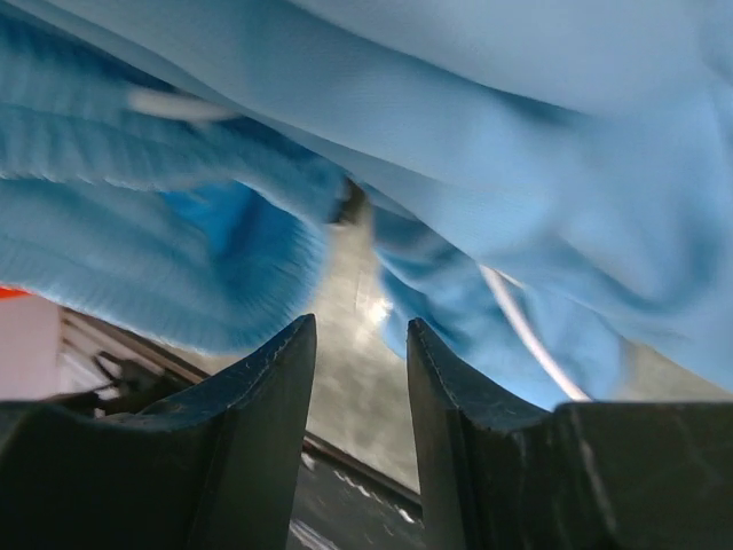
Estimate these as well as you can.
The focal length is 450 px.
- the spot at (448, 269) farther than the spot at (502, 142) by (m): 0.09
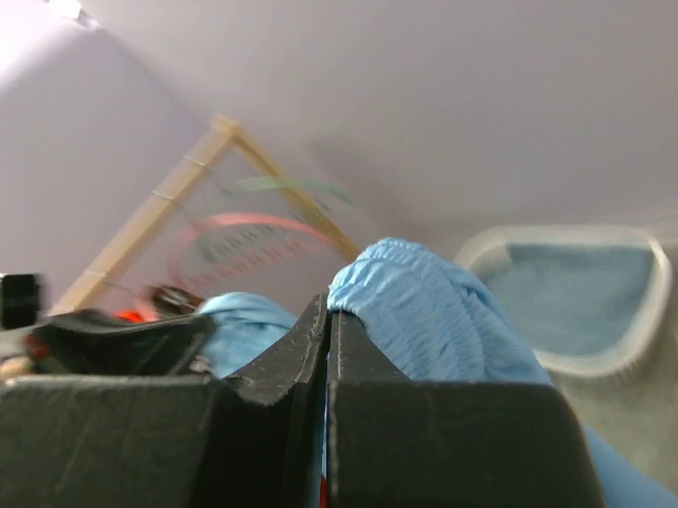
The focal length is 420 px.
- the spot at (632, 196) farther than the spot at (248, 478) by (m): 0.63
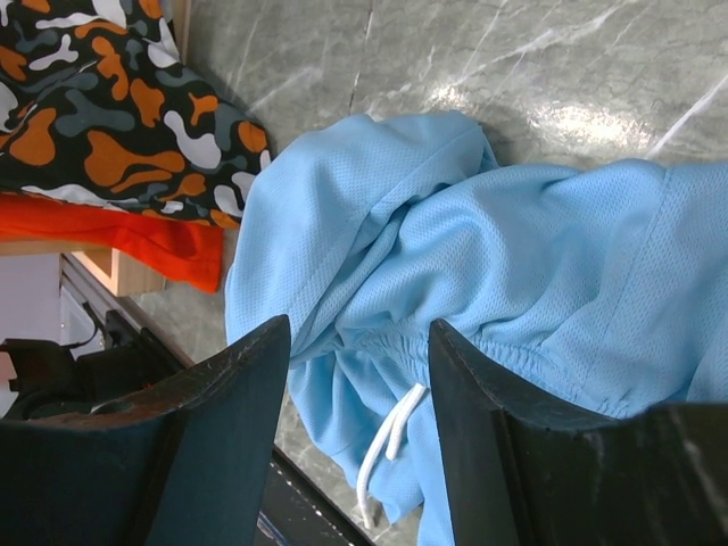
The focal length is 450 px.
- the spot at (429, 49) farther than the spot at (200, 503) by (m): 0.18
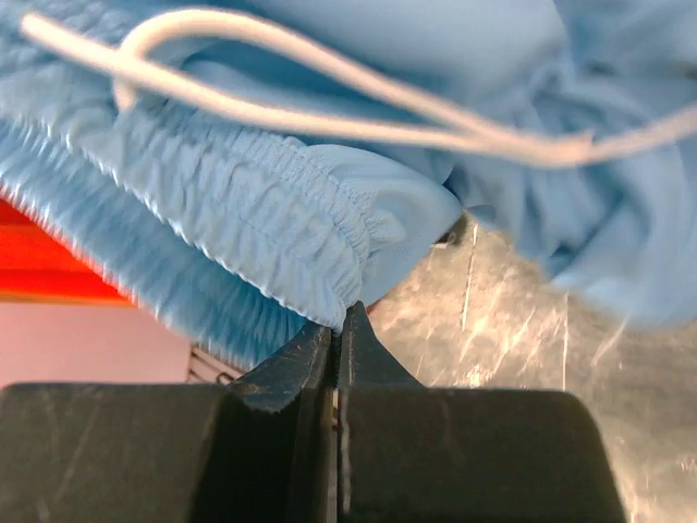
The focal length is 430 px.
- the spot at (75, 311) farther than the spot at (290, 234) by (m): 0.50
